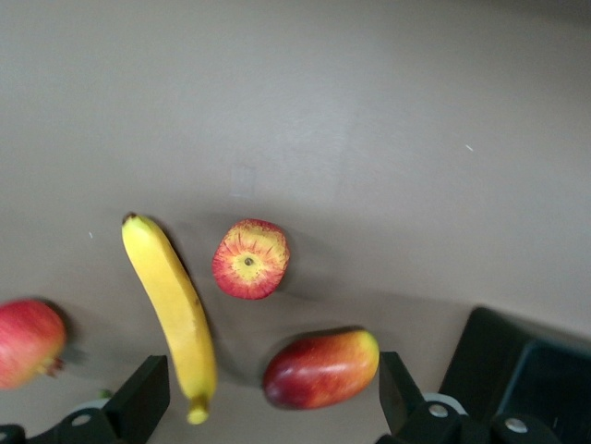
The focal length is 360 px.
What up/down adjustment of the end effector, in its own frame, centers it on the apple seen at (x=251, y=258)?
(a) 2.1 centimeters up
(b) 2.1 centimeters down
a
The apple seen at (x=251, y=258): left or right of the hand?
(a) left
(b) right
a
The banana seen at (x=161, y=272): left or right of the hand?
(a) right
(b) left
b
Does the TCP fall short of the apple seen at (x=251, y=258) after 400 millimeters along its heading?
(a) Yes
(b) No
b
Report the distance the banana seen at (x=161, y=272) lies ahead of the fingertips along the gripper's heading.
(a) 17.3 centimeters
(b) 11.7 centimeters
a
